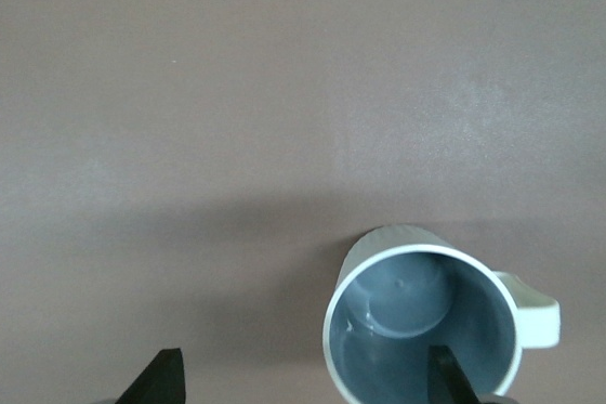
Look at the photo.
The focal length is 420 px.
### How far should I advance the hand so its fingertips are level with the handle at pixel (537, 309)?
About 0.014 metres

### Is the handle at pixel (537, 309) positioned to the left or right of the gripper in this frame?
Right

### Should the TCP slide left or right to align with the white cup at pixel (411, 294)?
Right

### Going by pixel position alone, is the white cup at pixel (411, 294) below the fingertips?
No

